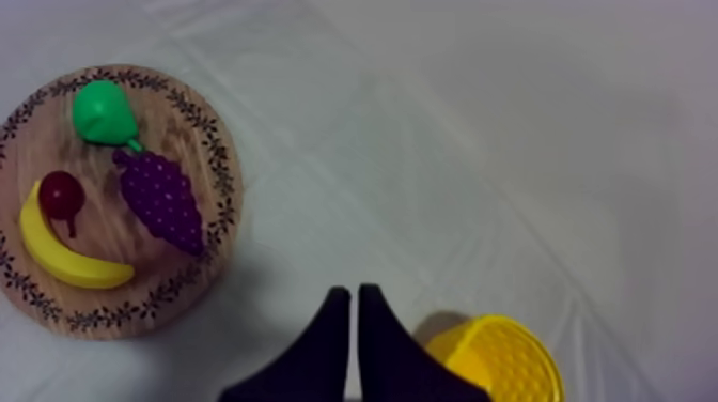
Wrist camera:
the grapes at pixel x=159, y=198/the spot at pixel x=651, y=295 farther from lens: The spot at pixel x=651, y=295
nearer item, the spot at pixel x=145, y=111 vs the spot at pixel x=685, y=264: The spot at pixel x=145, y=111
range the grapes at pixel x=159, y=198 to the basket at pixel x=497, y=357: 41.4 centimetres
viewer distance to the basket at pixel x=497, y=357: 46.3 centimetres
